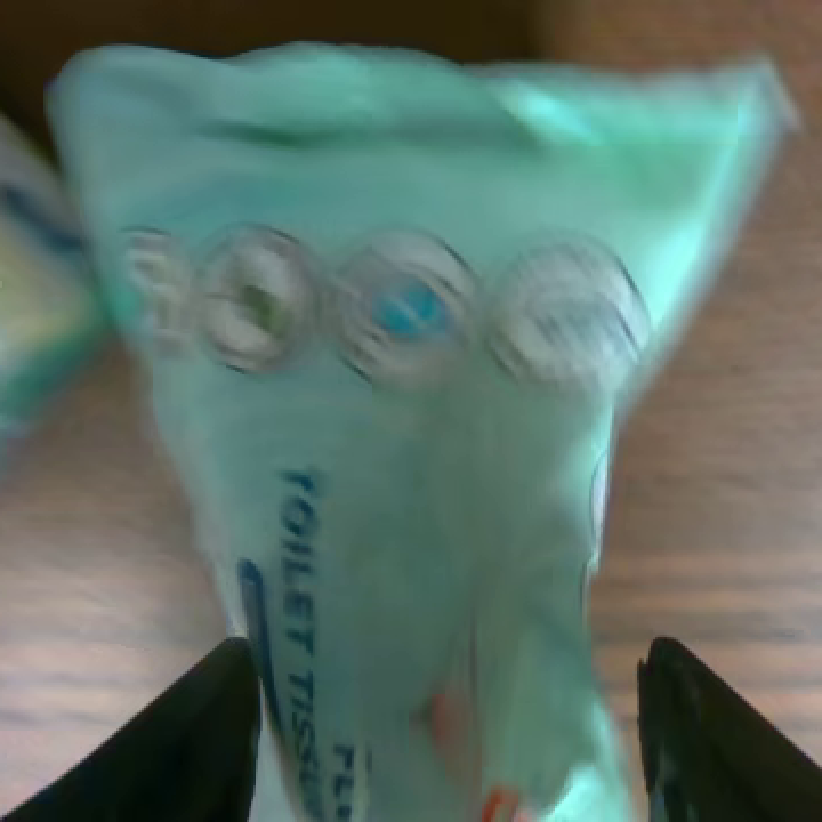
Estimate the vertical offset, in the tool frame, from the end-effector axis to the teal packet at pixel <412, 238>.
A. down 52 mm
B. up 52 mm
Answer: B. up 52 mm
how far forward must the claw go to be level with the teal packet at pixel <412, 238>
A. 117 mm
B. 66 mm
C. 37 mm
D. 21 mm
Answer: D. 21 mm
